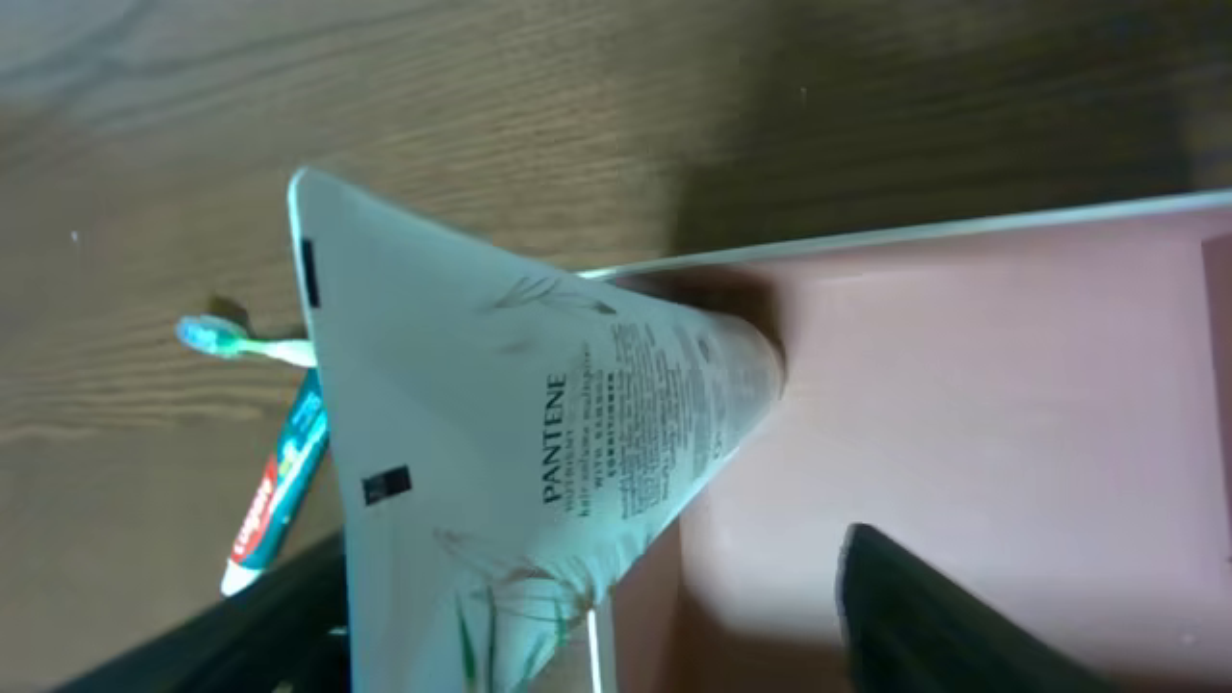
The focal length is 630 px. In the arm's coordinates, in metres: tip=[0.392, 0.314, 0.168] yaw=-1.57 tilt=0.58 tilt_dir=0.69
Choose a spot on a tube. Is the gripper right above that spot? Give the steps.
Tube: at (574, 393)
Spot straight below the gripper: (683, 511)
Offset right in the image ≈ -0.009 m
Offset up in the image ≈ 0.027 m
Image right, in the arm's axes = (cos(yaw), sin(yaw)) = (cos(-1.57), sin(-1.57)) = (0.001, -1.000)
Image up, in the arm's axes = (-sin(yaw), cos(yaw)) = (1.000, 0.001)
Move = offset right × image right + offset up × image up = -0.009 × (0.001, -1.000) + 0.027 × (1.000, 0.001) = (0.027, 0.009) m
Target = tip + move = (0.392, 0.314) + (0.027, 0.009) = (0.419, 0.323) m
Distance to move = √(0.027² + 0.009²) = 0.028 m
Lined up (within 0.02 m)? 0.028 ≥ 0.02, so no
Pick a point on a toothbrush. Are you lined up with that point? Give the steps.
Toothbrush: at (212, 335)
Spot straight below the gripper: (683, 511)
Offset right in the image ≈ -0.310 m
Offset up in the image ≈ 0.039 m
Image right, in the arm's axes = (cos(yaw), sin(yaw)) = (cos(-1.57), sin(-1.57)) = (0.001, -1.000)
Image up, in the arm's axes = (-sin(yaw), cos(yaw)) = (1.000, 0.001)
Move = offset right × image right + offset up × image up = -0.310 × (0.001, -1.000) + 0.039 × (1.000, 0.001) = (0.039, 0.310) m
Target = tip + move = (0.392, 0.314) + (0.039, 0.310) = (0.431, 0.624) m
Distance to move = √(0.039² + 0.310²) = 0.312 m
Lined up (within 0.02 m)? 0.312 ≥ 0.02, so no
